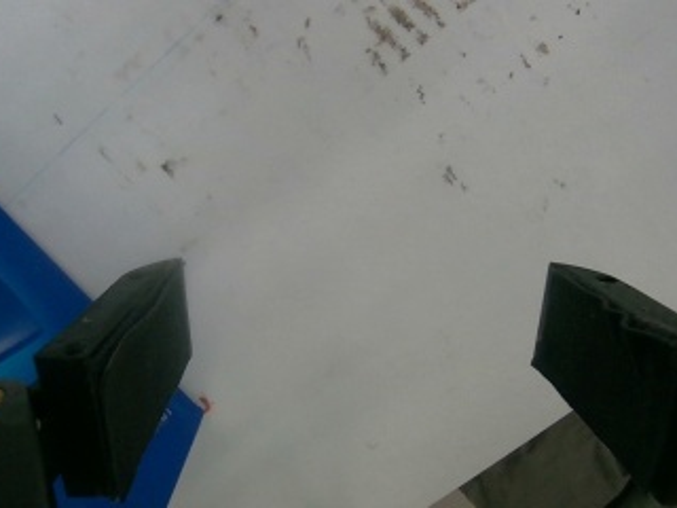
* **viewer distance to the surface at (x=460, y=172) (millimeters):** 242
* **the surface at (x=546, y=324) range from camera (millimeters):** 97
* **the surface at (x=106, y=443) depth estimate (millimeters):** 66
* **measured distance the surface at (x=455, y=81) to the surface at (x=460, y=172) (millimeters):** 45
